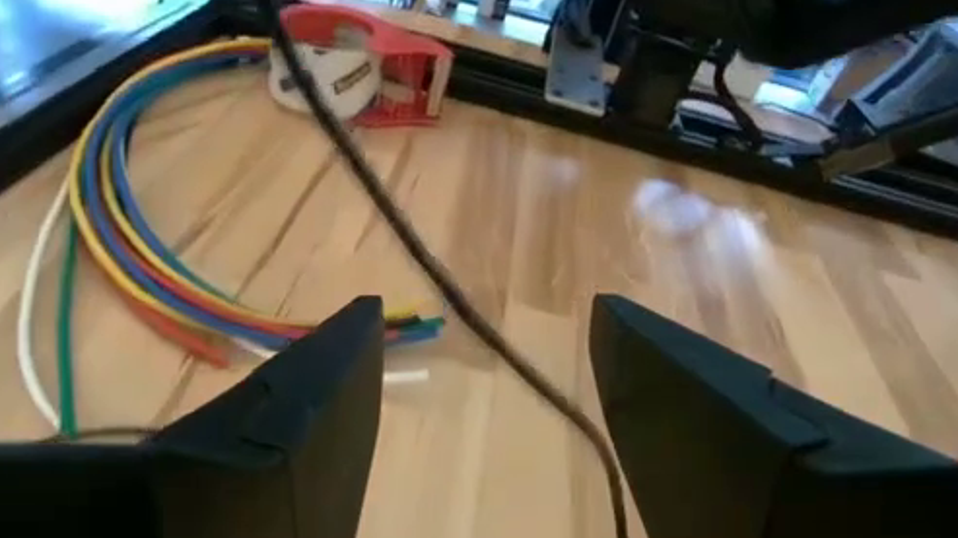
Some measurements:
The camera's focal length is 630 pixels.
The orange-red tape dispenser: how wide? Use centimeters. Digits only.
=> 11.2
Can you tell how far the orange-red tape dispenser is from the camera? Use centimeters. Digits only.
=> 44.8
